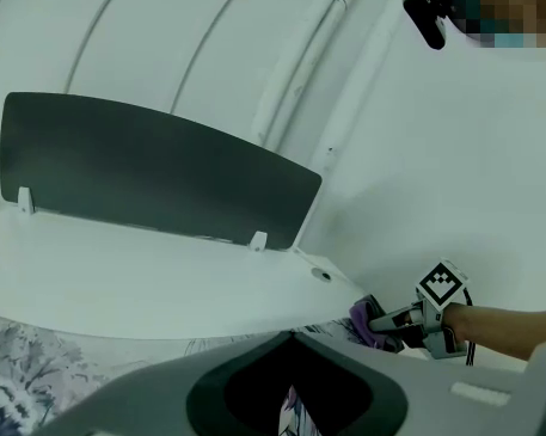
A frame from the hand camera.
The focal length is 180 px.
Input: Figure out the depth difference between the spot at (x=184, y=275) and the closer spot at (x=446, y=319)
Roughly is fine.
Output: 123 mm.
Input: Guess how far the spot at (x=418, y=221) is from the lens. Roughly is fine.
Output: 410 mm.
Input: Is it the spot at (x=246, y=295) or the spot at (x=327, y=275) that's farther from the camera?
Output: The spot at (x=327, y=275).
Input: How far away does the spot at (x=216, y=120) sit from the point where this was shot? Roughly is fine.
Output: 457 mm.
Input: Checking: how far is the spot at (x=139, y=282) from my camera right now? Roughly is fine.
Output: 240 mm.
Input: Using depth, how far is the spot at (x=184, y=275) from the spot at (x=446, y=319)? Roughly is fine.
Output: 450 mm.
